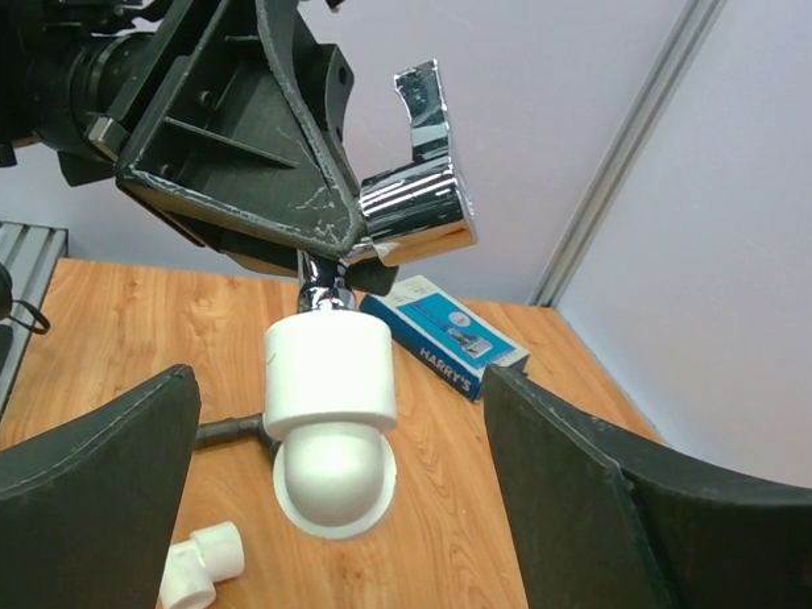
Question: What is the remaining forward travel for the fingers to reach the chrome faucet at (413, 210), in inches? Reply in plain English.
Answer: Looks like 1.7 inches.

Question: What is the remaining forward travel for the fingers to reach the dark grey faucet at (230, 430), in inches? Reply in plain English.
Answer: Looks like 6.2 inches.

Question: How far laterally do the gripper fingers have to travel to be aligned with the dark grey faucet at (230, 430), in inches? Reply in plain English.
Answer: 3.9 inches left.

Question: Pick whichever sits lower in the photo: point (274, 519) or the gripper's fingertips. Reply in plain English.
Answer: In the photo, point (274, 519) appears lower than the gripper's fingertips.

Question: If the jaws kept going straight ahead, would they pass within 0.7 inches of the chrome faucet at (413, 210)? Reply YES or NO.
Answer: NO

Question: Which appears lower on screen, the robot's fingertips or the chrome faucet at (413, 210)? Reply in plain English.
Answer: In the photo, the robot's fingertips appear lower than the chrome faucet at (413, 210).

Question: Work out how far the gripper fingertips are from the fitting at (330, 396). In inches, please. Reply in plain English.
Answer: 0.3 inches from the fingertips.

